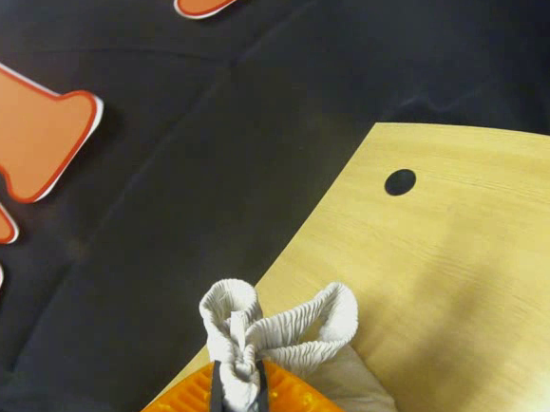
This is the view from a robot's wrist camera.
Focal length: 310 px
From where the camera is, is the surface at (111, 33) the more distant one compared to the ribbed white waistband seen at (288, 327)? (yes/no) yes
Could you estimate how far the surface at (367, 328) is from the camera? 319 millimeters
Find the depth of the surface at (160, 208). 381 millimeters
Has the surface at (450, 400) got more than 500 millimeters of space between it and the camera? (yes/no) no
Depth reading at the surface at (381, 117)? 543 millimeters
